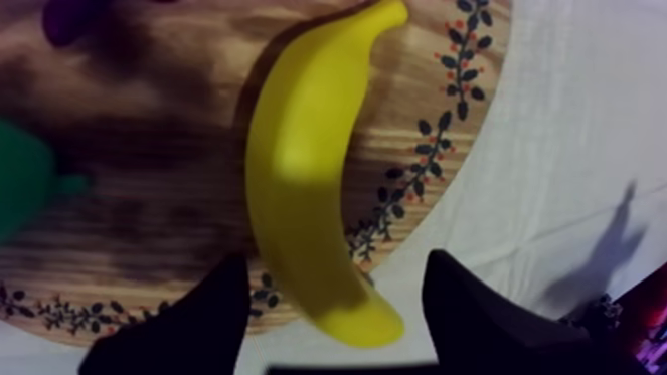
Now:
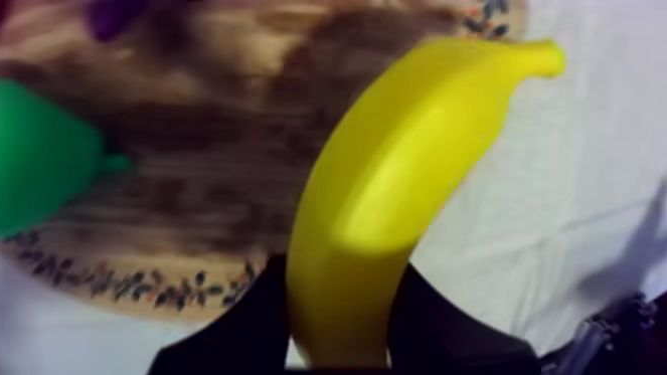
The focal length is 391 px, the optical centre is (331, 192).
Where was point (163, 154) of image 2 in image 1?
[121, 173]
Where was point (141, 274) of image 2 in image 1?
[99, 305]
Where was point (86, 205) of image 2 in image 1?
[37, 230]
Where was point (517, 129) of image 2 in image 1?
[493, 141]
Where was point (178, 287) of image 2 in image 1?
[140, 316]
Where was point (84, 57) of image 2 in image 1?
[34, 63]
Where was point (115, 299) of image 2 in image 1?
[73, 330]
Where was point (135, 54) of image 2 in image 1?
[90, 61]
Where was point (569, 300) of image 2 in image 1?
[538, 305]
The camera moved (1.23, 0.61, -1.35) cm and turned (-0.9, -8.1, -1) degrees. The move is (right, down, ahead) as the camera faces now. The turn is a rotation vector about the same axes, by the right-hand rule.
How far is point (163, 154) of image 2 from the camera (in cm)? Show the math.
Same point in image 1: (121, 173)
Lens distortion: too large to triangulate
Depth by eye ≈ 16.3 cm
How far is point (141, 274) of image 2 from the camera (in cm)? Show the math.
Same point in image 1: (99, 305)
Lens distortion: too large to triangulate
Depth by eye ≈ 18.6 cm
